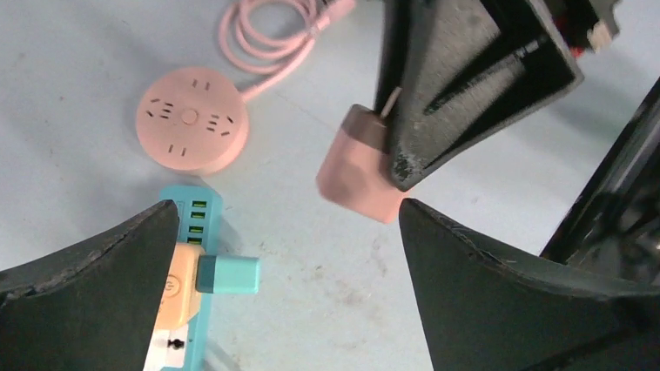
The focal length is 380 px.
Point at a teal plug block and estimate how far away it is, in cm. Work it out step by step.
Position in the image: (228, 274)
Edges: (198, 273), (259, 275)
Size in the image = sqrt((259 - 198)^2 + (275 - 273)^2) = 61 px
True size ≈ 4.3 cm
Distance = focal length * true size / size in the image = 380 * 4.3 / 61 = 26.8 cm
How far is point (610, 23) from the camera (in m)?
0.131
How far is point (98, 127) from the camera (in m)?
0.374
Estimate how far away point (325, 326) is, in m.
0.321
